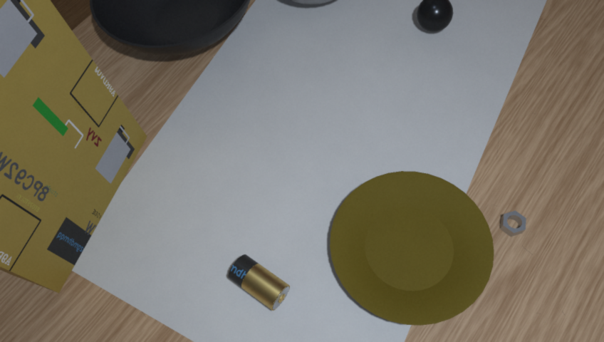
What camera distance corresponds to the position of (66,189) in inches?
17.18

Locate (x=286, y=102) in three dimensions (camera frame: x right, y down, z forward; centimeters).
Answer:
(-1.7, -7.5, 54.0)

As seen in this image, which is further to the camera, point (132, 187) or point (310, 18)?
point (310, 18)

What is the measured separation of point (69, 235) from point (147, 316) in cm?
10.4

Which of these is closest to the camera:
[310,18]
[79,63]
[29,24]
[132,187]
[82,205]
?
[29,24]

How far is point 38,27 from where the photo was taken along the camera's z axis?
361 millimetres

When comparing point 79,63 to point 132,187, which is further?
point 132,187

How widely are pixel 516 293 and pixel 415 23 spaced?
12.51 inches

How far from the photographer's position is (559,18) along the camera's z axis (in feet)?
1.833

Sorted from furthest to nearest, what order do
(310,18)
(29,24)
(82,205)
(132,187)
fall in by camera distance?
(310,18) > (132,187) > (82,205) > (29,24)

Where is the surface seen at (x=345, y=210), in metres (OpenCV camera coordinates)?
(0.040, 0.037, 0.458)

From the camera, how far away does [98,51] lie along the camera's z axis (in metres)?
0.602

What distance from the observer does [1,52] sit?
13.29 inches

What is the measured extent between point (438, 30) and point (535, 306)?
0.998 feet

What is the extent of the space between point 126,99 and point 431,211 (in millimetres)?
358

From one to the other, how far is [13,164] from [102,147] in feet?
0.331

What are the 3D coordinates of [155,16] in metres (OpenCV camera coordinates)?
(-0.182, -0.192, 0.614)

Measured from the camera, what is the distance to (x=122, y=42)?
526 millimetres

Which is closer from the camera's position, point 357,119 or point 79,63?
point 79,63

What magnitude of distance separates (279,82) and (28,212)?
0.928 ft

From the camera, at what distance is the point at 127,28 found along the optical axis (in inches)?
23.09

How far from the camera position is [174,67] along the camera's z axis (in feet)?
1.900

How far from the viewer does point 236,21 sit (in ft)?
1.789
